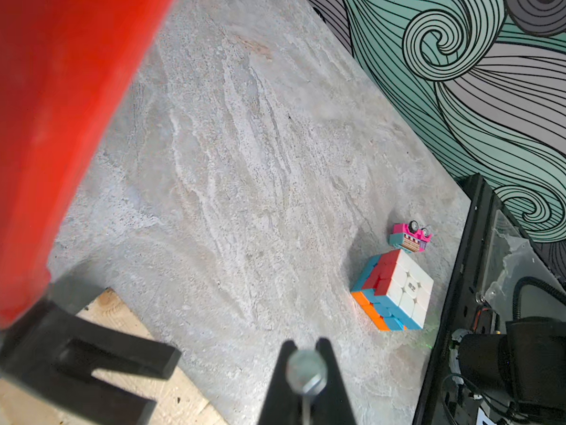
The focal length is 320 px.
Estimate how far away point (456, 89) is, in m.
0.529
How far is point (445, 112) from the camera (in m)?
0.558
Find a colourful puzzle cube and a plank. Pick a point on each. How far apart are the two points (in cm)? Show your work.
Colourful puzzle cube: at (393, 287), depth ≈ 32.0 cm
Plank: at (30, 424), depth ≈ 17.3 cm
Gap in the image plane ≈ 23.7 cm
Depth gap = 32.0 − 17.3 = 14.7 cm
Total distance = √(gap in the image plane² + depth gap²) = √(23.7² + 14.7²) = 27.9 cm
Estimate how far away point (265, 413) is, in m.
0.068
